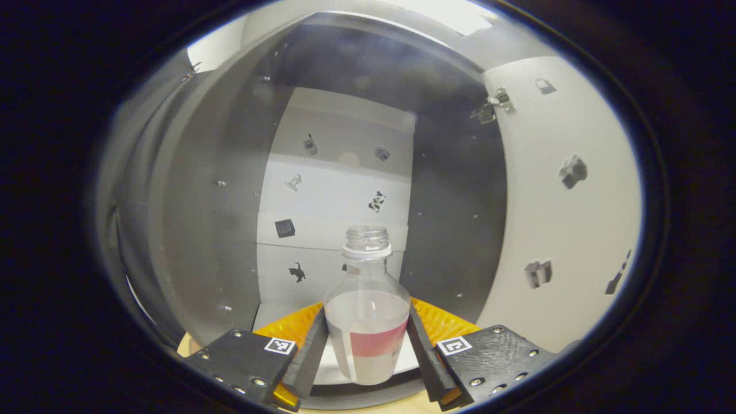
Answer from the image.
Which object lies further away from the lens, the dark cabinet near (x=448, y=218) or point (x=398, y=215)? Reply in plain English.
Point (x=398, y=215), I'd say.
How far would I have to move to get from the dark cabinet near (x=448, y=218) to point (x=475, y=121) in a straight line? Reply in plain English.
Best guess: 23.2 centimetres.
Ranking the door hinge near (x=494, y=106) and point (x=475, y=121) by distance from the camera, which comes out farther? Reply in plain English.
Looks like point (x=475, y=121).
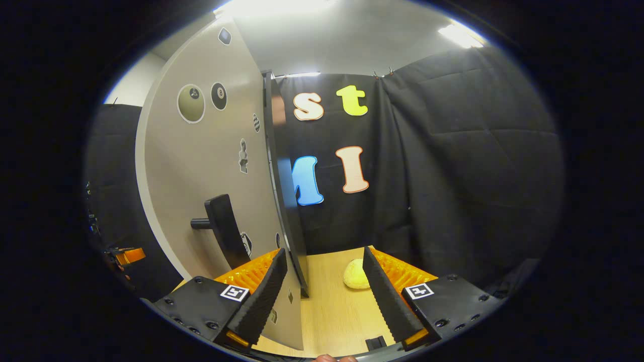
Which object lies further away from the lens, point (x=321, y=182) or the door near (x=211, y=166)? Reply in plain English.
Point (x=321, y=182), I'd say.
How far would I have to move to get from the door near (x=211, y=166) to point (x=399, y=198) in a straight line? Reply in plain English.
Best guess: 99.8 centimetres.
